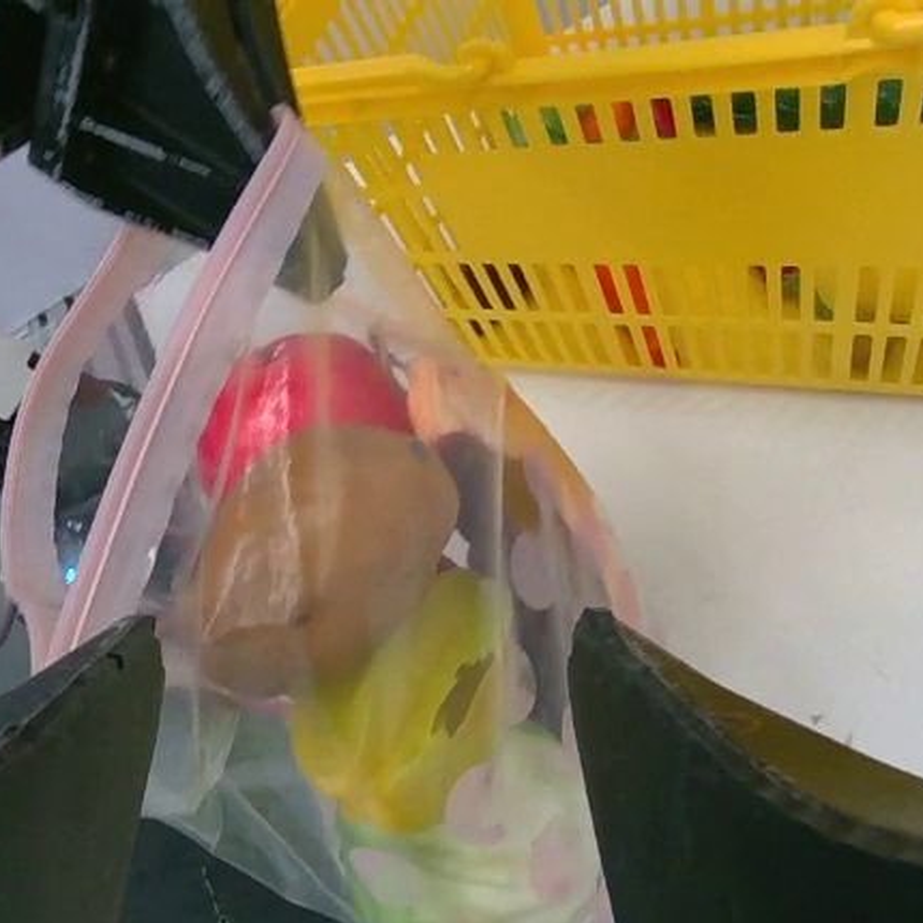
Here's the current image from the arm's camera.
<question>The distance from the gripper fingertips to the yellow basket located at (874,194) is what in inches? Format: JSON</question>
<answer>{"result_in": 13.1}</answer>
